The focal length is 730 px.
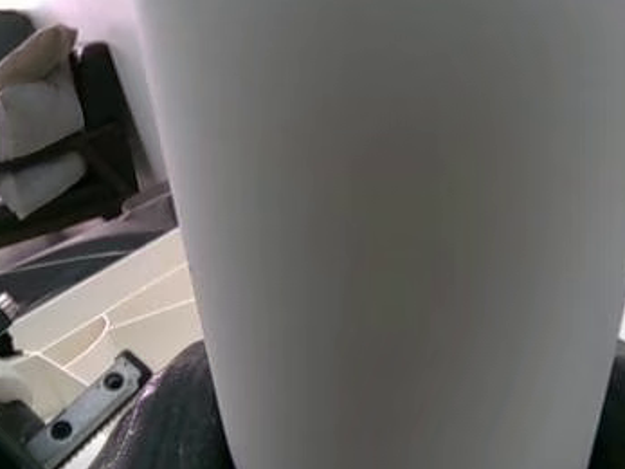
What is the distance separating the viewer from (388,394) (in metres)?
0.053

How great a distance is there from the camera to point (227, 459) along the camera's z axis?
0.211 ft

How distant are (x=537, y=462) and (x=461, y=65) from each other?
32mm

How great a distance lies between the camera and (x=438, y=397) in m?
0.053

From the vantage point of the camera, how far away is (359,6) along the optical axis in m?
0.049

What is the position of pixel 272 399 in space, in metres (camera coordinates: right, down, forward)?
(-0.003, 0.013, 0.057)

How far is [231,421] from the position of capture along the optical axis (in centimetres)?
6.2

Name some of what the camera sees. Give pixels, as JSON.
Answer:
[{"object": "dark chair", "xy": [103, 94]}]

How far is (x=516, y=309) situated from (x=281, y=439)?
0.021 m

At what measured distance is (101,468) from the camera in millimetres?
60

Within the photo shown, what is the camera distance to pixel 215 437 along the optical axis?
0.064 meters

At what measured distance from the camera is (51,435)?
0.184 m

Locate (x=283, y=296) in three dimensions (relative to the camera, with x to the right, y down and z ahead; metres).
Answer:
(-0.002, 0.005, 0.053)
